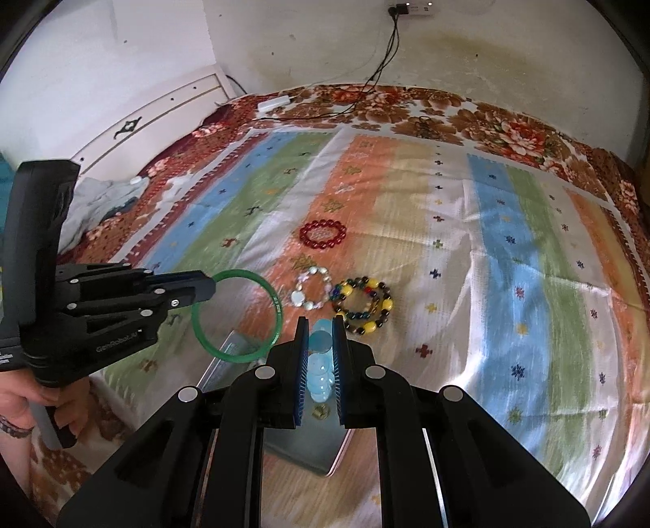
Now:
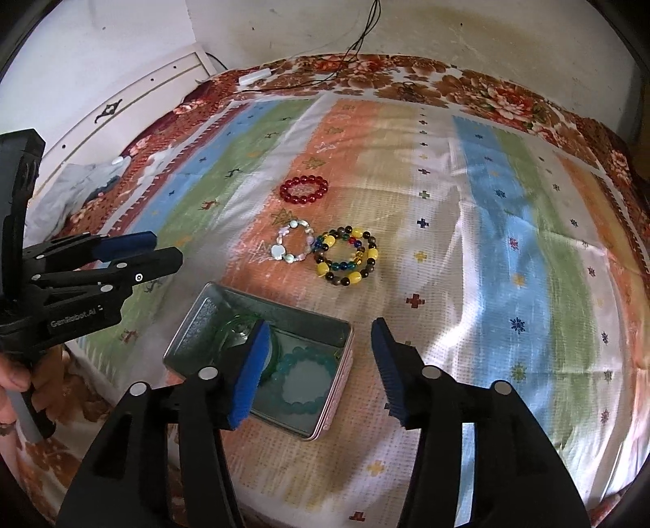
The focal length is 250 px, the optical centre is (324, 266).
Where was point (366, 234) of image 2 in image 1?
[381, 284]
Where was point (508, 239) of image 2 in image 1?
[514, 289]
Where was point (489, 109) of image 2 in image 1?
[503, 144]
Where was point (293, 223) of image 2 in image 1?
[312, 270]
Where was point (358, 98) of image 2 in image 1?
[375, 134]
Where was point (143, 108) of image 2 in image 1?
[162, 128]
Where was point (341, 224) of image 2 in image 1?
[358, 274]
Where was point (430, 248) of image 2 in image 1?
[440, 300]
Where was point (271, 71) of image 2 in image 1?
[290, 99]
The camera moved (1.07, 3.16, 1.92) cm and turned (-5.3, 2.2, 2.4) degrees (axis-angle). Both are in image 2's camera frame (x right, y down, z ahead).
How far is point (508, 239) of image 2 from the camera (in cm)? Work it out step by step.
Match in image 1: (514, 289)
Lens distortion: too large to triangulate
Depth by eye: about 27.3 cm
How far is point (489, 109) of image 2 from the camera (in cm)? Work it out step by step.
Match in image 1: (503, 144)
Lens distortion: too large to triangulate
Depth by eye: about 53.5 cm
